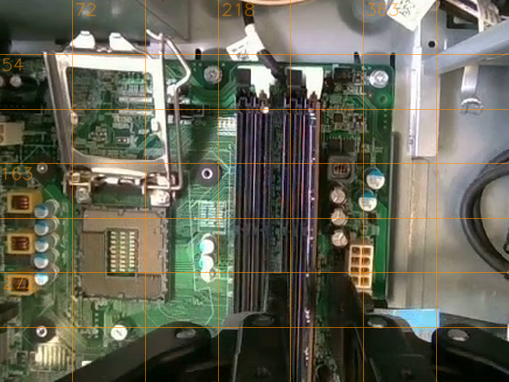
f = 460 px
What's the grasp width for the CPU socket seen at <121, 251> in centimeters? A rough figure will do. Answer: 4 centimetres.
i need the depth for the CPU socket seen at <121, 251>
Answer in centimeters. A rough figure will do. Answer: 21 centimetres.
